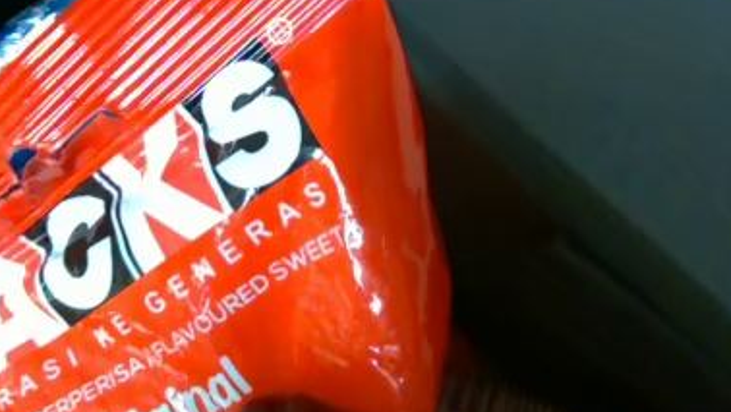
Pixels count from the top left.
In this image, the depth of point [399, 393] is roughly 8.8 cm.
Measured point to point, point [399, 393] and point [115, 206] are 4.9 cm apart.
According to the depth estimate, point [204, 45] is 8.9 cm from the camera.
